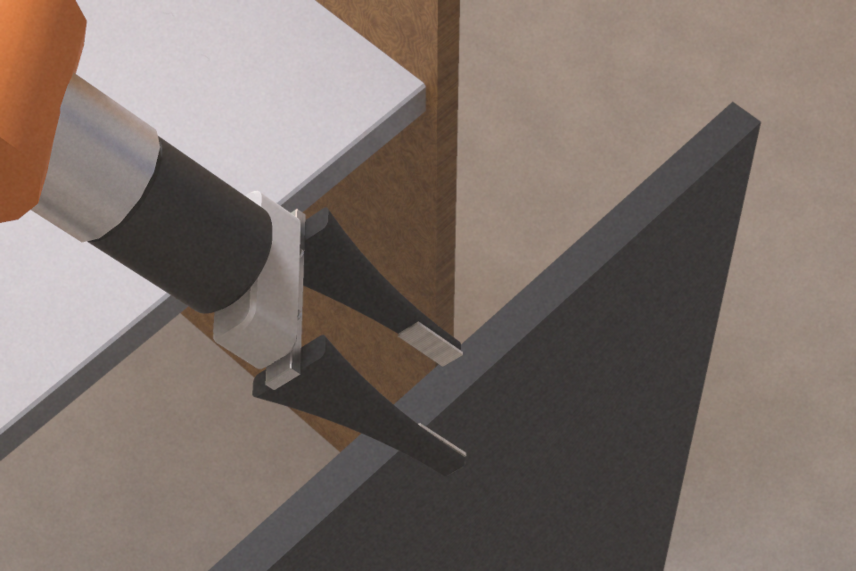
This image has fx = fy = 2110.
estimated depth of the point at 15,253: 1.28m.
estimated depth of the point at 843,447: 1.93m.
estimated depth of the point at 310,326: 1.78m.
